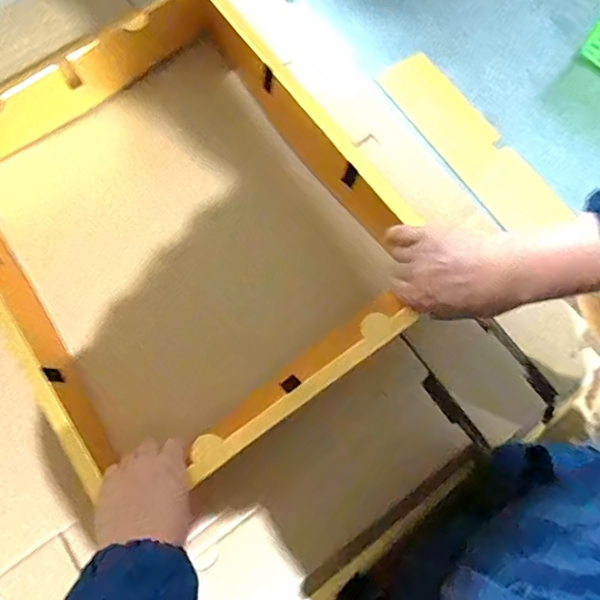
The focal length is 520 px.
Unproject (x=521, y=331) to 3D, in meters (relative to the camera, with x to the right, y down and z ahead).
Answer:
(0.264, 0.036, 0.646)

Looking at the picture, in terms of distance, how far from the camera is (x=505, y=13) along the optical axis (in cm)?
77.8

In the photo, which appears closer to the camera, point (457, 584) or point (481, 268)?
point (457, 584)

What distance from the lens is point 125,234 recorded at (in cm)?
58.4

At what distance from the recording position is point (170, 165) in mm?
592

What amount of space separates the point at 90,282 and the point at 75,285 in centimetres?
1.7

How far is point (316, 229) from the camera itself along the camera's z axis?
566 mm

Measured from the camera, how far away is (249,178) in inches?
22.75

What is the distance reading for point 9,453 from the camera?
56.3 cm

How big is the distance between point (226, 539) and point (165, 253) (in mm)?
301

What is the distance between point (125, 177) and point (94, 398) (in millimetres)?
256

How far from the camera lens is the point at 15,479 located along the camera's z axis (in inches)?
21.76

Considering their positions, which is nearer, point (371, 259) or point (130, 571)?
point (130, 571)

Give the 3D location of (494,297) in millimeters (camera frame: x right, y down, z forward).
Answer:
(155, -3, 431)

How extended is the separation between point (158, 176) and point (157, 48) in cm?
14.3

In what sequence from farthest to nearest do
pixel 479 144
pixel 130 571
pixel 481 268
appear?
1. pixel 479 144
2. pixel 481 268
3. pixel 130 571

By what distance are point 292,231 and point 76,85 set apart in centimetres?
29.1

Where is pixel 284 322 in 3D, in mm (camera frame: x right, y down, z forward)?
(-18, 23, 562)

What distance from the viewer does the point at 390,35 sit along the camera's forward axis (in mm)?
796

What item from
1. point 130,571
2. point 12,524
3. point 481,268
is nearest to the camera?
point 130,571

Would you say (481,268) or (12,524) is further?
(12,524)

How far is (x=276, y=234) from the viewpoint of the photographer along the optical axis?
1.873 ft

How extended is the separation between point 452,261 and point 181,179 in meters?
0.321
